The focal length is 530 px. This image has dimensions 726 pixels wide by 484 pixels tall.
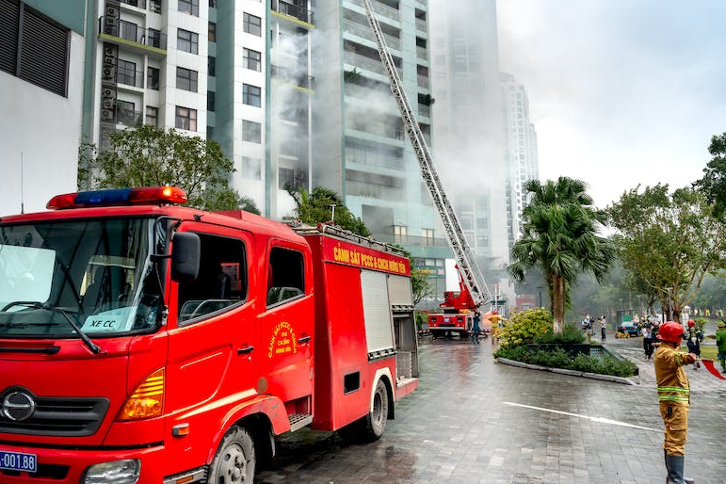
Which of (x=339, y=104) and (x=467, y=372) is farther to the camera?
(x=339, y=104)

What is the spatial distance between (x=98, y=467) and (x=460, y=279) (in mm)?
30815

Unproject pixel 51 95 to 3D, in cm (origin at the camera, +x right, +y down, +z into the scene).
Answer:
(-595, -280, 1024)

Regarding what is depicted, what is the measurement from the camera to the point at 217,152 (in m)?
18.6

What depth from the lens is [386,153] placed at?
49564 mm

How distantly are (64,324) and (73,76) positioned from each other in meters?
8.82

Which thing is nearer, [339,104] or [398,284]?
[398,284]

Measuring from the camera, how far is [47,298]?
13.3 feet

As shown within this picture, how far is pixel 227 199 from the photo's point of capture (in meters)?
19.2

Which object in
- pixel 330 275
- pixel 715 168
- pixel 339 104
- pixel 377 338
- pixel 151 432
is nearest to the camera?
pixel 151 432

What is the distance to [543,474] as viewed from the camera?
624 cm

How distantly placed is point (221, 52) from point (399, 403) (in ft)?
105

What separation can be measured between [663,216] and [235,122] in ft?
87.8

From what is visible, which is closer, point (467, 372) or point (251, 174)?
point (467, 372)

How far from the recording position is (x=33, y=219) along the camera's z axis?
4374 millimetres

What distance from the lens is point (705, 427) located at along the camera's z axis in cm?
903

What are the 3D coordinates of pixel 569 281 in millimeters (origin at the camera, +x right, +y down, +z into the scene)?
(7200, 1358, 18582)

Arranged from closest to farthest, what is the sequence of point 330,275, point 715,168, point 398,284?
1. point 330,275
2. point 398,284
3. point 715,168

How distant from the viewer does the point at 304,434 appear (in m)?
8.15

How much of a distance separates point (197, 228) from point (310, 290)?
6.73 feet

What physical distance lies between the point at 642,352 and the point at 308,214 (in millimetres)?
18054

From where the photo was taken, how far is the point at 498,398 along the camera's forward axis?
1135cm

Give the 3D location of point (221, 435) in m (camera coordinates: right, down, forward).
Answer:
(-1.14, 1.57, 4.38)
